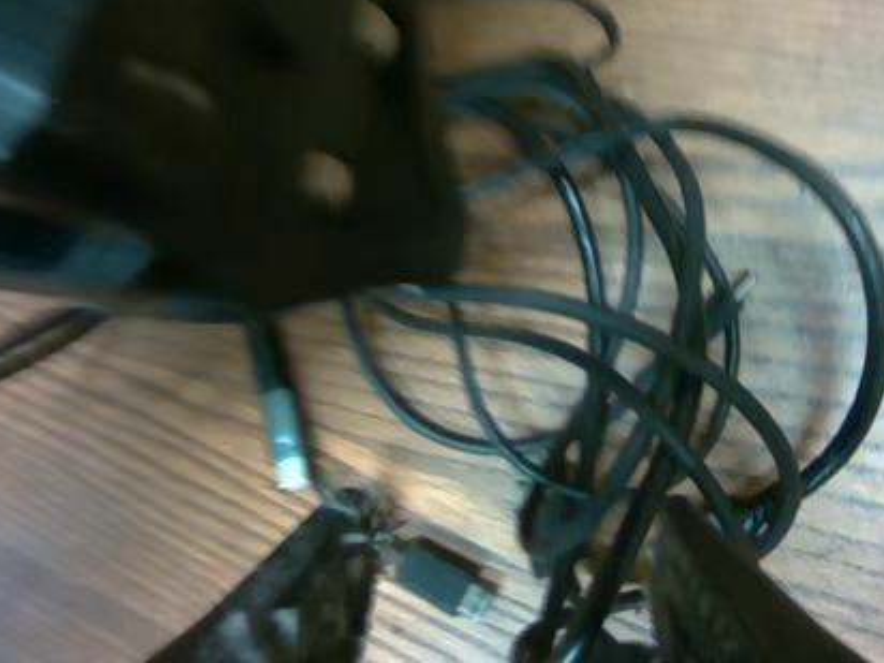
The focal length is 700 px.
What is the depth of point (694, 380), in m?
0.169
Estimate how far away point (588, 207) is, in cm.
19.8
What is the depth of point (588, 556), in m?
0.177
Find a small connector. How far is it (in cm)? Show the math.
Pixel: (434, 573)
Endpoints: (399, 556), (489, 601)
Size in the image = sqrt((489 - 399)^2 + (601 - 556)^2) = 101 px
Real size ≈ 2.7 cm
Distance from the camera = focal length * real size / size in the image = 700 * 2.7 / 101 = 18.7 cm
